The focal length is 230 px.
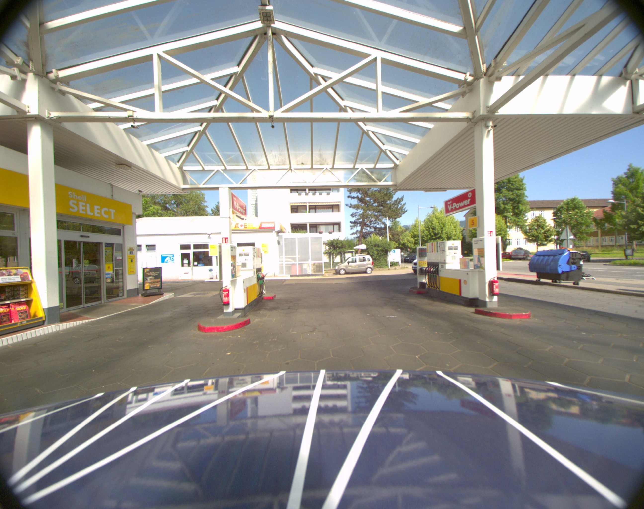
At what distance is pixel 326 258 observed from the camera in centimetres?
2275

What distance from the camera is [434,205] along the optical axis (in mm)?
33383

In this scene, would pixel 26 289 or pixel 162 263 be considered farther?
pixel 162 263

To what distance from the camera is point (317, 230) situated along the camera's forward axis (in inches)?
1255

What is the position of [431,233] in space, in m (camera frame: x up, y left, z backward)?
(3.48, -15.77, -32.84)

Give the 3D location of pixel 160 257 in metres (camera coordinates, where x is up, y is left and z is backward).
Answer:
(-0.06, 12.44, -17.30)

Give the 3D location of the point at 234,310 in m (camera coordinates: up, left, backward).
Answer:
(-1.39, 2.34, -5.93)

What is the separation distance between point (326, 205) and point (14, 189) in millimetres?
27966

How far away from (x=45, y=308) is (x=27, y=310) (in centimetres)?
31

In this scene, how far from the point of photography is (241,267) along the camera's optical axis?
22.9ft

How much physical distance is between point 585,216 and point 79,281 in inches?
2987

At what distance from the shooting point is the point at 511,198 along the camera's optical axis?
183 feet

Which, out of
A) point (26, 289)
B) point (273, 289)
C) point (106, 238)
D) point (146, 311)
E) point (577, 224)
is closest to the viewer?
point (26, 289)

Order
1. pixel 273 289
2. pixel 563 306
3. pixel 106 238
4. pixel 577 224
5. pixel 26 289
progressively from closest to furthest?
1. pixel 26 289
2. pixel 563 306
3. pixel 106 238
4. pixel 273 289
5. pixel 577 224

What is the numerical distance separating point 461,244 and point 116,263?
40.1 ft

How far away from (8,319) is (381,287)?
12.0m

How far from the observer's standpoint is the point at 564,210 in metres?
49.0

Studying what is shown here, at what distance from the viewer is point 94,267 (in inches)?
344

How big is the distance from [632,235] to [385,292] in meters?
31.5

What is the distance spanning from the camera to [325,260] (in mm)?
22741

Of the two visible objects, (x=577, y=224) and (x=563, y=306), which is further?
(x=577, y=224)

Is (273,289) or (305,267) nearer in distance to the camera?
(273,289)

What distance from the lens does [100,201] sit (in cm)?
749
